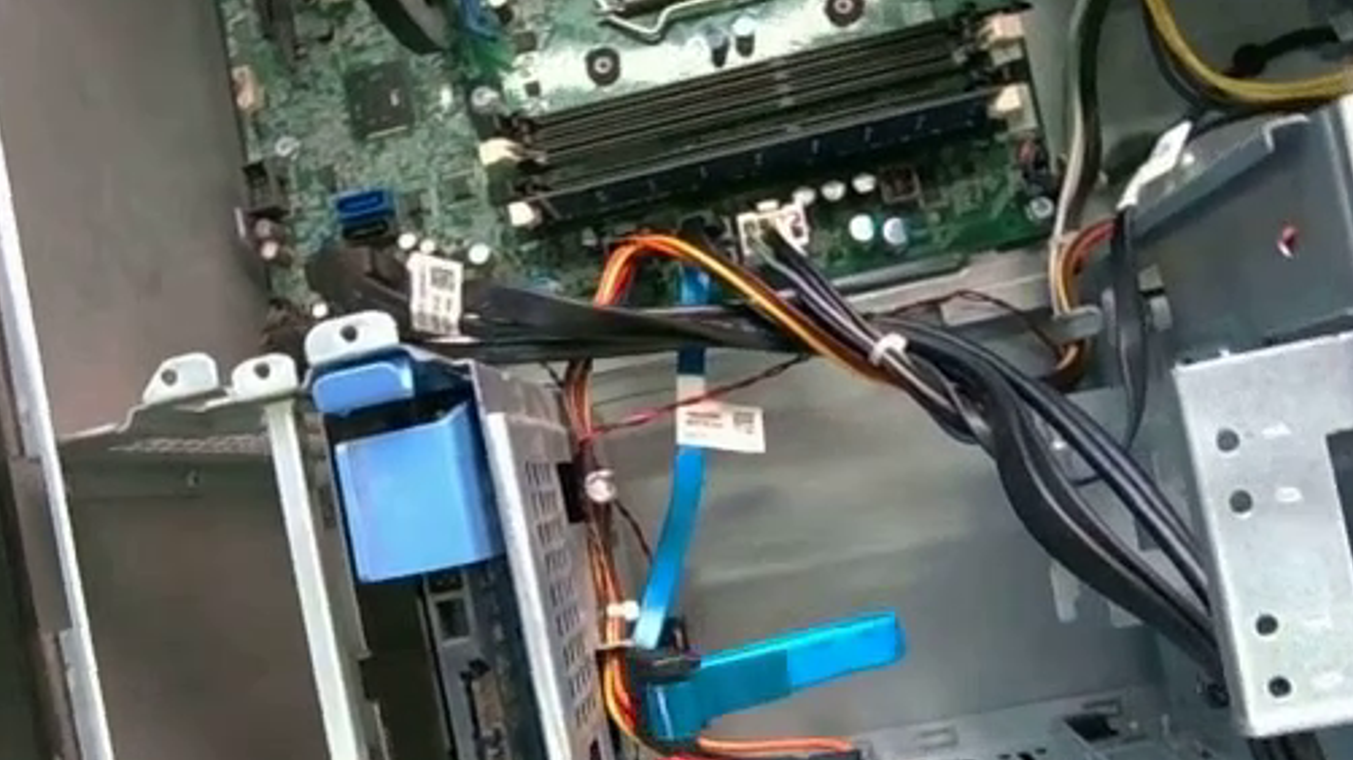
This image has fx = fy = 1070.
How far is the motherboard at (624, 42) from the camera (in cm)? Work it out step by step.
Physical size ≈ 24.2 cm
Edges: (230, 61), (1019, 24)
Size in the image = √((1019 - 230)² + (61 - 24)²) = 790 px
Depth = focal length × physical size / size in the image = 1070 × 24.2 / 790 = 32.8 cm
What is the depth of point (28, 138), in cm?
24.2
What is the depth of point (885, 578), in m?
0.336
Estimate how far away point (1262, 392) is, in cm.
16.8
